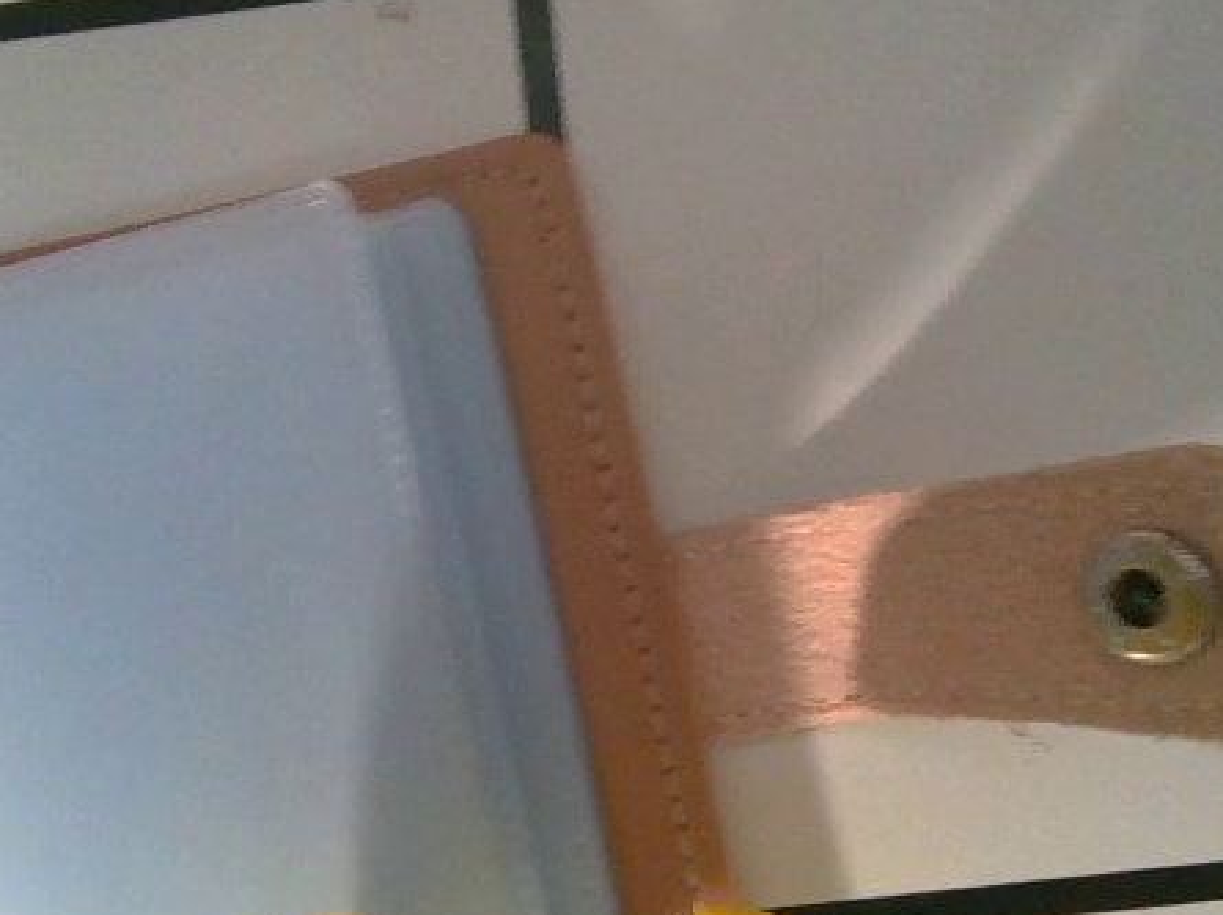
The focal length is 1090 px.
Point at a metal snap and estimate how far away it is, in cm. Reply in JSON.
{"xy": [1155, 600], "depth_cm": 10.7}
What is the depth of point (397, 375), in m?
0.105
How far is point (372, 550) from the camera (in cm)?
10.3
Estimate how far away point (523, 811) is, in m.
0.103
